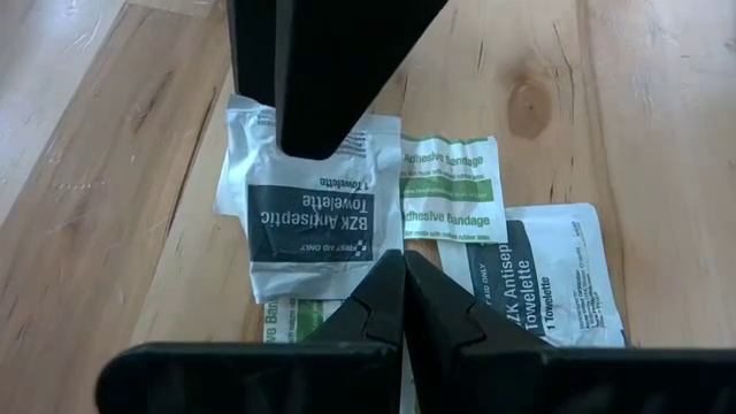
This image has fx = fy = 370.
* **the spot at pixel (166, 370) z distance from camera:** 3 centimeters.
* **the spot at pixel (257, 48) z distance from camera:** 9 centimeters.
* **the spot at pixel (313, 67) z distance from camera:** 7 centimeters.
